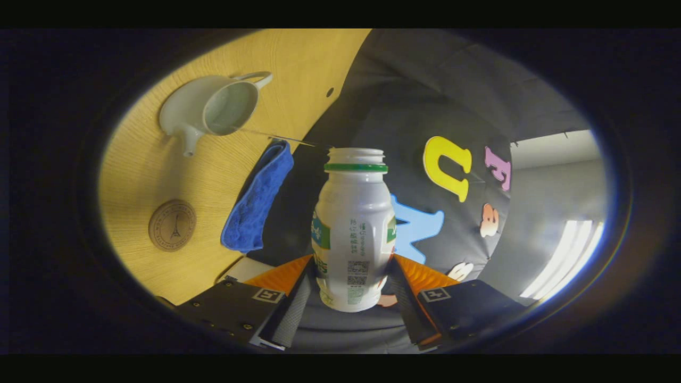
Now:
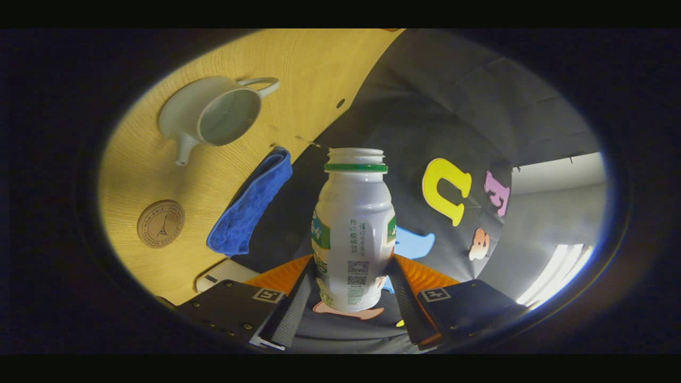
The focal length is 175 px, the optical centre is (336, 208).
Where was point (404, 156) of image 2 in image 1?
[401, 137]
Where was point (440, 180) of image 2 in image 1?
[440, 156]
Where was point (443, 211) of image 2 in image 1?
[448, 187]
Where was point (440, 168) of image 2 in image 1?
[438, 145]
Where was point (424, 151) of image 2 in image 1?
[420, 130]
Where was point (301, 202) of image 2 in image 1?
[306, 192]
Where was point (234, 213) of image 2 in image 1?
[243, 208]
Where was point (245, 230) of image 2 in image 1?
[256, 224]
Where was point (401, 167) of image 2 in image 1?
[400, 147]
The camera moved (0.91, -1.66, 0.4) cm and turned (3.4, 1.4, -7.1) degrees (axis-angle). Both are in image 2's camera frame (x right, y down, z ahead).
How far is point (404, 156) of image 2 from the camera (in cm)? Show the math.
In image 1: (401, 137)
Lens distortion: too large to triangulate
Estimated depth ~ 60.3 cm
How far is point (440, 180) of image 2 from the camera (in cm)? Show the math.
In image 1: (440, 156)
Lens distortion: too large to triangulate
Estimated depth ~ 57.3 cm
